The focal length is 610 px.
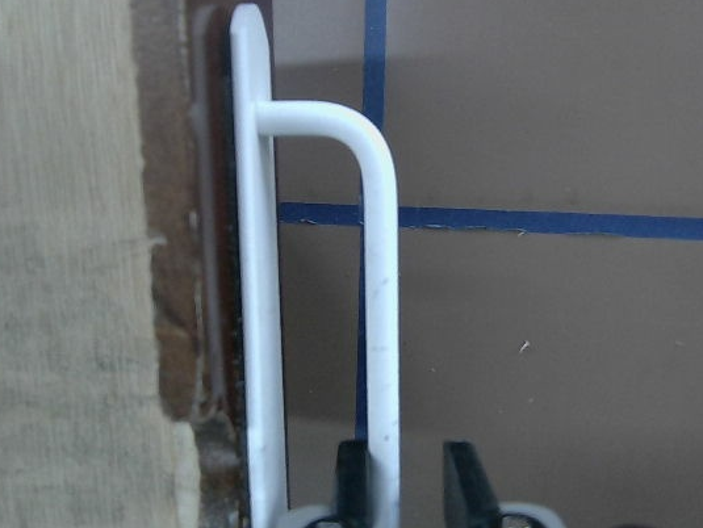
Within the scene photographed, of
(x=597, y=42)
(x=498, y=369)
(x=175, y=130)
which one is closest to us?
(x=175, y=130)

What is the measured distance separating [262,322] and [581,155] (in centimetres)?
18.1

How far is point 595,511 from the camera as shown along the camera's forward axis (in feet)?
0.948

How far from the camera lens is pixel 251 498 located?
0.513 feet

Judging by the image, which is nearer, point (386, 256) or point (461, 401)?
point (386, 256)

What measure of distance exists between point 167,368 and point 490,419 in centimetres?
17.9

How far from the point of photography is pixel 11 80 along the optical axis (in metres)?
0.159

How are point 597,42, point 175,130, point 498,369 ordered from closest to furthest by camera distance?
point 175,130 → point 597,42 → point 498,369

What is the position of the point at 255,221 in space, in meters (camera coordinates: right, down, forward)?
(-0.023, -0.010, 0.149)

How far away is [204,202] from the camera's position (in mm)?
149

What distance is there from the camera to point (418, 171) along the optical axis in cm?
27.9

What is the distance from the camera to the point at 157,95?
5.76 inches

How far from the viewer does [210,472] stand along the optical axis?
162mm

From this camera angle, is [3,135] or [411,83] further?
[411,83]

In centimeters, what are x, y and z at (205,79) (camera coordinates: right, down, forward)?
(-3.5, -4.4, 14.5)

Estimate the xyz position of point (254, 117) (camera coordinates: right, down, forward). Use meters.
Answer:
(-0.023, -0.035, 0.146)

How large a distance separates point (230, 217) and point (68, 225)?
0.151 ft

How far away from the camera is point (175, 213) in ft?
0.495

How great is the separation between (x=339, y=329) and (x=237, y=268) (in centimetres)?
14.6

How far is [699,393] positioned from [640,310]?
4.7 centimetres

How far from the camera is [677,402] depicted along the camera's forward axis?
0.276 metres

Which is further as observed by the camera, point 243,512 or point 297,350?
point 297,350

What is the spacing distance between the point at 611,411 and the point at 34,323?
24.2 centimetres
